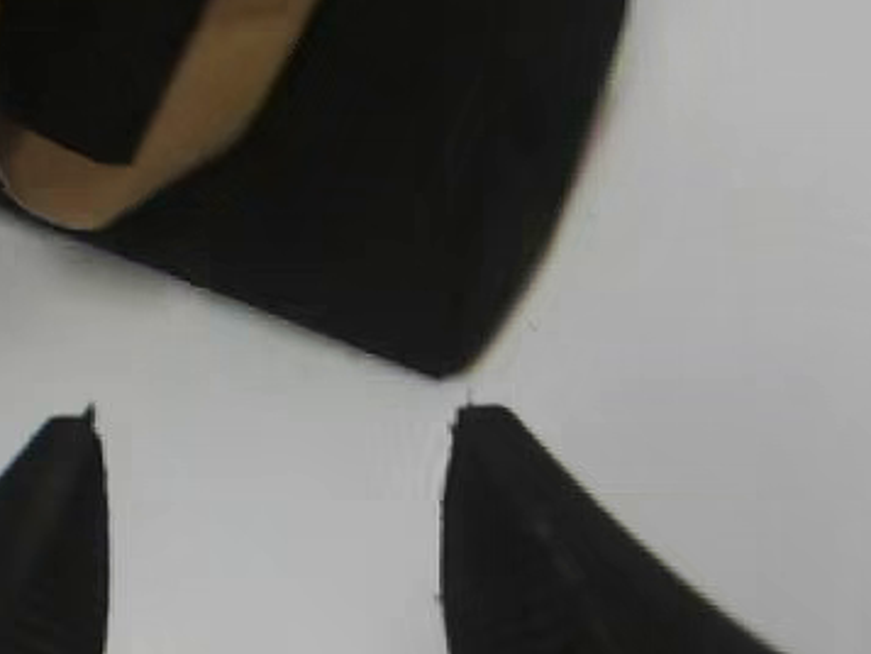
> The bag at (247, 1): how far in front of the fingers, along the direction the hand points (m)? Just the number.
0.21
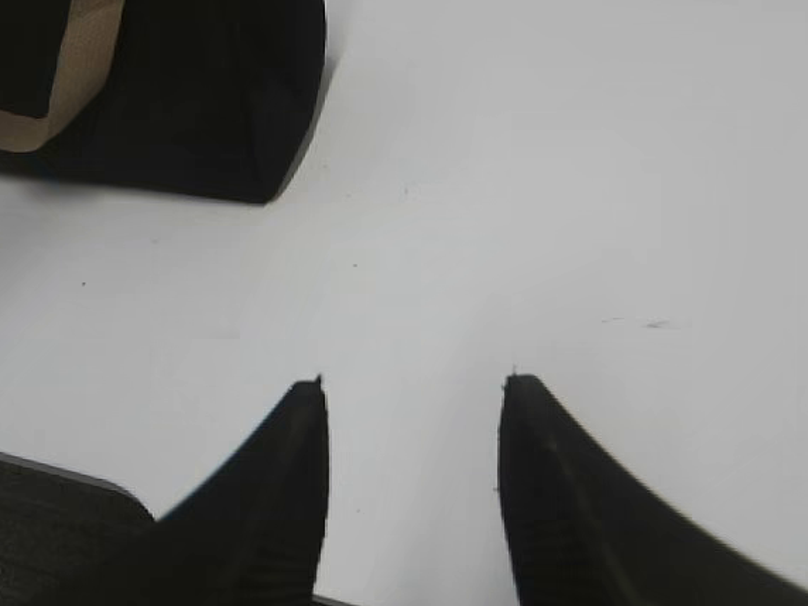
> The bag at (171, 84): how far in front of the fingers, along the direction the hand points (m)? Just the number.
0.28
